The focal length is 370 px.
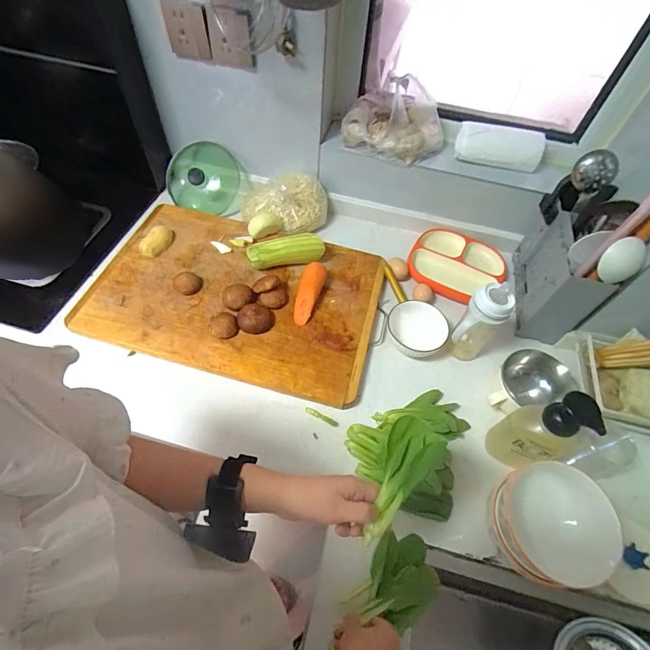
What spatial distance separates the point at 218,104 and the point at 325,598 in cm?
112.1

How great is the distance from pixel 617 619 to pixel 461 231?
2.463 feet

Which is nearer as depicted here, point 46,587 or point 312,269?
point 46,587

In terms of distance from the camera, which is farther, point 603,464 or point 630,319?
point 630,319

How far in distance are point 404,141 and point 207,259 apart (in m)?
0.49

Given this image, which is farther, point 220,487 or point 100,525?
point 220,487

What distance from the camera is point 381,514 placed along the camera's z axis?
15.79 inches

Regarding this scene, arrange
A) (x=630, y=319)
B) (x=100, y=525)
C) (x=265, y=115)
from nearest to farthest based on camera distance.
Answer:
1. (x=100, y=525)
2. (x=630, y=319)
3. (x=265, y=115)

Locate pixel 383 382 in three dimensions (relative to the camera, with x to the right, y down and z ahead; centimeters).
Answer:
(10.9, 10.6, 69.0)

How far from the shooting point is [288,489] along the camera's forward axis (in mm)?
387

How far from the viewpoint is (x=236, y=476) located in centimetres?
38.1

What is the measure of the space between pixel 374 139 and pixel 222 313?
0.49 meters

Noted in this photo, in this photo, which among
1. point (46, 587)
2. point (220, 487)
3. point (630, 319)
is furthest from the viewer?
point (630, 319)

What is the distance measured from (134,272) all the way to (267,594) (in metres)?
0.64

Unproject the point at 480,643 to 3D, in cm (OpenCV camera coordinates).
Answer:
(27.2, 55.6, 64.8)

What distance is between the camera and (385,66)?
156.0 centimetres

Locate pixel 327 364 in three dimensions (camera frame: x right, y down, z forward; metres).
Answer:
(0.004, 0.072, 0.665)

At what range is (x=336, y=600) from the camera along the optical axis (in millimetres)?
500

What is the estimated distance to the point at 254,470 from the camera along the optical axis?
0.39 meters

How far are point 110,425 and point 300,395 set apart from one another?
1.081ft

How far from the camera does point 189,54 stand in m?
0.82

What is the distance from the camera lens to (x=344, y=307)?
738 millimetres

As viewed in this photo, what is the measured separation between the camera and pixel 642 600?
0.52 meters
